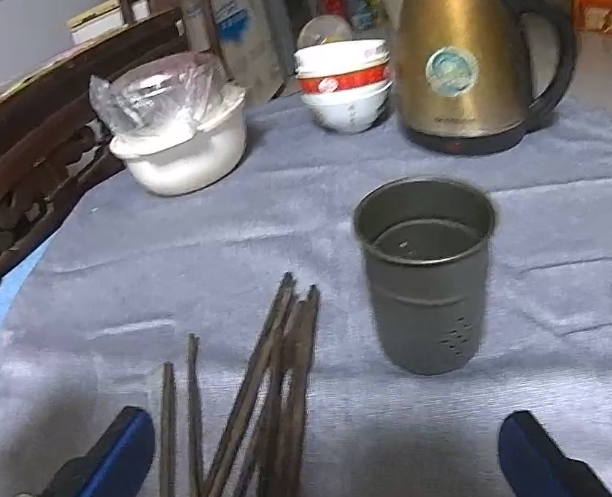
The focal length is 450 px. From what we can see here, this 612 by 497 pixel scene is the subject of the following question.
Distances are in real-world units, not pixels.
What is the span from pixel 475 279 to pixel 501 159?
283mm

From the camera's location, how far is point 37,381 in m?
0.345

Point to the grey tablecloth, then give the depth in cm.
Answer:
(607, 353), 24.4 cm

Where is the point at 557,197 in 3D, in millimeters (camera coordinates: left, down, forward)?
(-242, -53, 383)

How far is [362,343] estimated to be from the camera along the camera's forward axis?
0.306 meters

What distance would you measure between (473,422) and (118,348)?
0.942 ft

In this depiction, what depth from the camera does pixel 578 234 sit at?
339 mm

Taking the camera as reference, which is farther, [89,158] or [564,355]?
[89,158]

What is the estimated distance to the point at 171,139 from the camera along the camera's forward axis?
0.477 metres

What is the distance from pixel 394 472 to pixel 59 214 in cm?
60.1

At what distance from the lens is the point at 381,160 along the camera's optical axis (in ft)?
1.645

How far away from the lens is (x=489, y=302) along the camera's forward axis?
1.007ft

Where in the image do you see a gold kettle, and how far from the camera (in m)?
[469, 61], 0.411 m

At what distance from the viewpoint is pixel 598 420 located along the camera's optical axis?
0.213m

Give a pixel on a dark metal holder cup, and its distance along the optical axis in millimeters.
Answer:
[425,273], 217 millimeters

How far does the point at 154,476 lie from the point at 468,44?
0.470 m

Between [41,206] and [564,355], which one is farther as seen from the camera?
[41,206]

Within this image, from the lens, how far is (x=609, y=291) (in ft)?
0.932

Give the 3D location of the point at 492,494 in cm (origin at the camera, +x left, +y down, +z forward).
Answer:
(-10.1, 13.2, 20.1)

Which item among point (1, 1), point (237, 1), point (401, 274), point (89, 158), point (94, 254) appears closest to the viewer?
point (401, 274)
